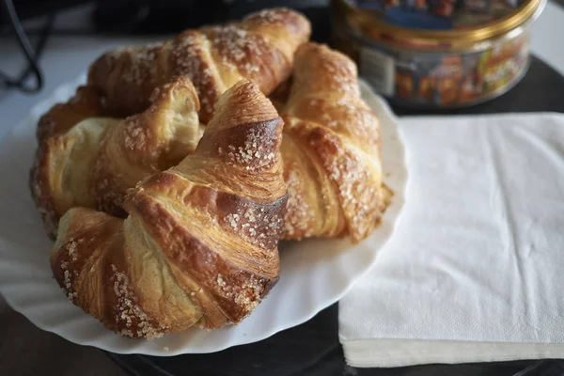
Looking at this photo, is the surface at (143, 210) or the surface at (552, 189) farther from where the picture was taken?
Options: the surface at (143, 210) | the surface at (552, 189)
the surface at (552, 189)
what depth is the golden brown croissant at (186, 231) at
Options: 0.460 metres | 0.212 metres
0.460 metres
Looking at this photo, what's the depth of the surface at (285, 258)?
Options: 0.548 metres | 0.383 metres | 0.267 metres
0.548 metres
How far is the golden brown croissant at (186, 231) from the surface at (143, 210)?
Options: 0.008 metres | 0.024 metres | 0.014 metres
0.024 metres
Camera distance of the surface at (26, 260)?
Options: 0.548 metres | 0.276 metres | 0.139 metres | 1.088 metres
0.548 metres
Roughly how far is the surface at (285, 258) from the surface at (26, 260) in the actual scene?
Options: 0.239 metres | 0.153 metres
0.153 metres
